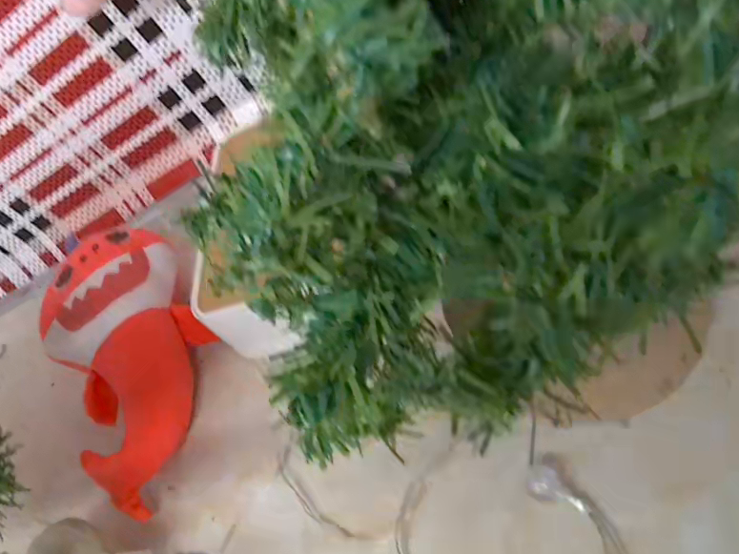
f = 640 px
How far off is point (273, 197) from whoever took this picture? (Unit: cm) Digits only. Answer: 19.2
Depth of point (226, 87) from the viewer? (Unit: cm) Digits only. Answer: 62.0
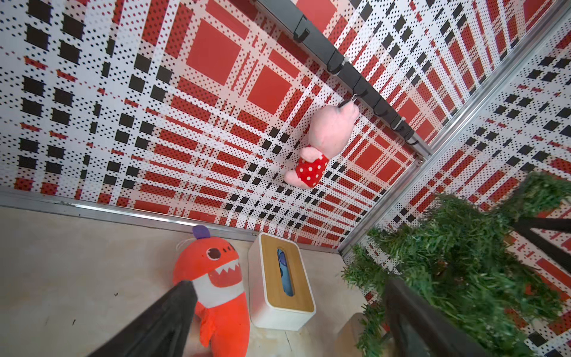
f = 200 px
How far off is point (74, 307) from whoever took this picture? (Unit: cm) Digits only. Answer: 26.8
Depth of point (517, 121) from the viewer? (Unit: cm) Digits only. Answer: 53.7
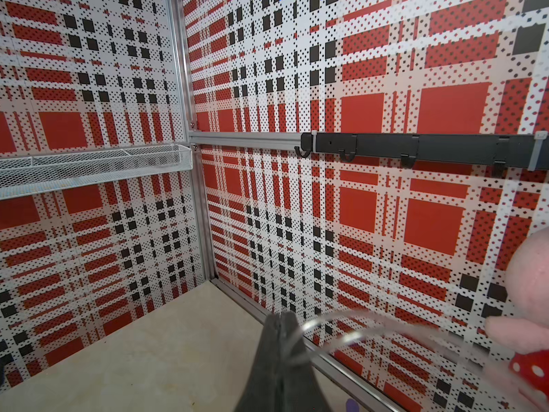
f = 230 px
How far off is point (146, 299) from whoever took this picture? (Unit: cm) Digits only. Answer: 72.7
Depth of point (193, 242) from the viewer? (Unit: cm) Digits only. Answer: 80.7
